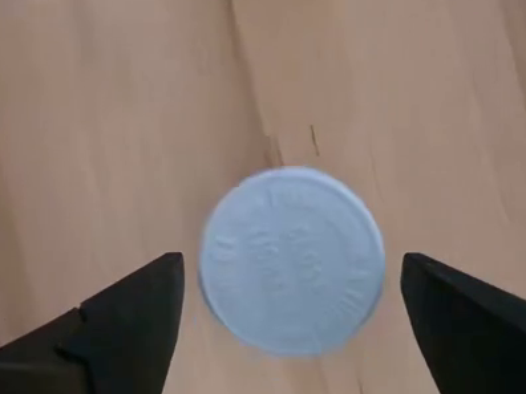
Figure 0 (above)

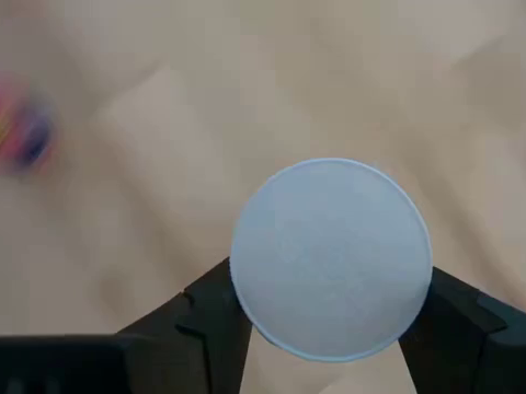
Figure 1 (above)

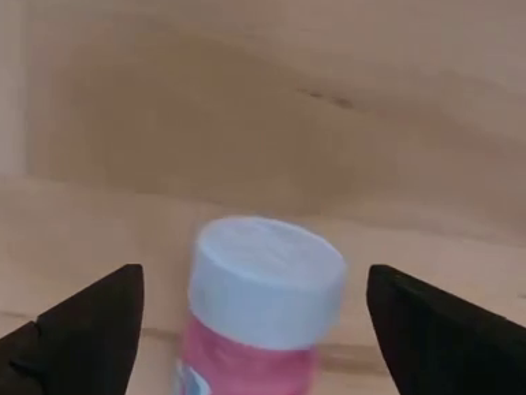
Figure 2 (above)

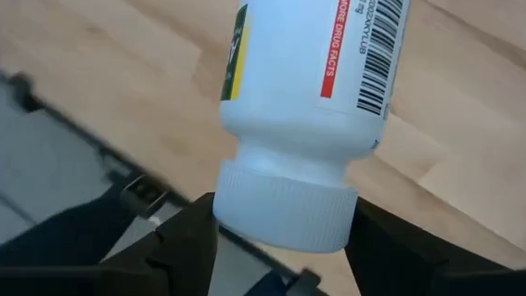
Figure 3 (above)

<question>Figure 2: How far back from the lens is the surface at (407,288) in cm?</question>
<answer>The z-distance from the camera to the surface at (407,288) is 9.3 cm.</answer>
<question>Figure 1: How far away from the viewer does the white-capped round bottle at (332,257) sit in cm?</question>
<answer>The camera is separated from the white-capped round bottle at (332,257) by 7.6 cm.</answer>
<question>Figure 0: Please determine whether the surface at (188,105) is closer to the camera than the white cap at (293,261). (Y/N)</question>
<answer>N</answer>
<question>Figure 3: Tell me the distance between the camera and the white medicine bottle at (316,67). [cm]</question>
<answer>The white medicine bottle at (316,67) has a depth from the camera of 8.0 cm.</answer>
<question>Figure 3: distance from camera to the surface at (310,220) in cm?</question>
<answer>The depth of the surface at (310,220) is 8.2 cm.</answer>
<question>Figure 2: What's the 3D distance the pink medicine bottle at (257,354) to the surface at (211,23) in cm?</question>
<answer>The direct distance between the pink medicine bottle at (257,354) and the surface at (211,23) works out to 7.9 cm.</answer>
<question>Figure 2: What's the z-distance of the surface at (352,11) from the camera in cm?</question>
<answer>In camera coordinates, the surface at (352,11) has a depth of 11.4 cm.</answer>
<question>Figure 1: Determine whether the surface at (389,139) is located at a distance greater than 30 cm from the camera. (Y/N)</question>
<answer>N</answer>
